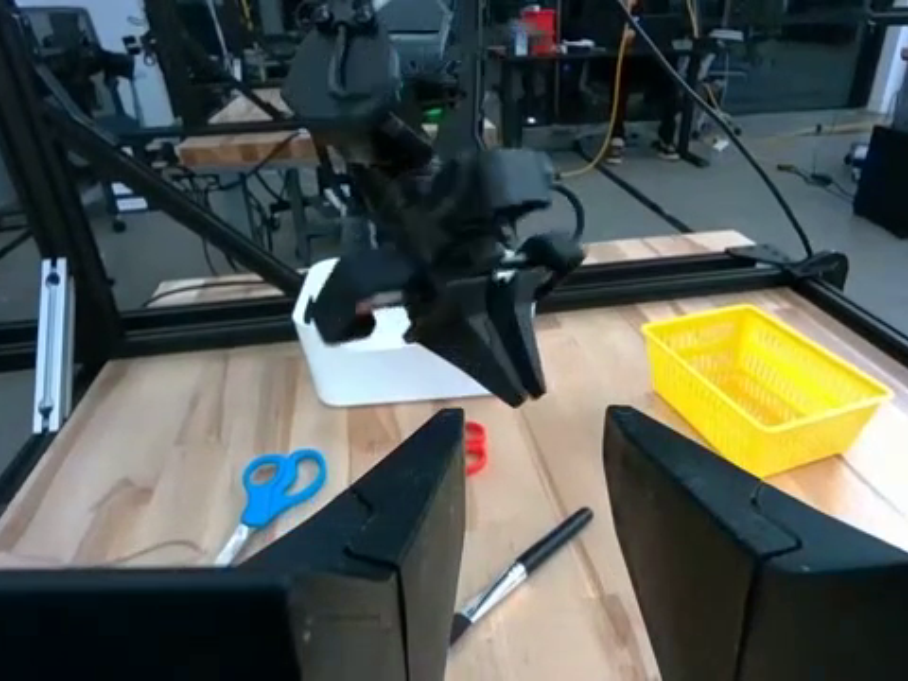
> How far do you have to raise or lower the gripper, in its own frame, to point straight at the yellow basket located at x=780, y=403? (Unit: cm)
The gripper should go 17.0 centimetres down.
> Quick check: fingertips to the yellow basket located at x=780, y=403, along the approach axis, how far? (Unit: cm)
Close to 34.8 centimetres.
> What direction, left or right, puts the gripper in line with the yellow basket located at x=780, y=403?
The answer is right.
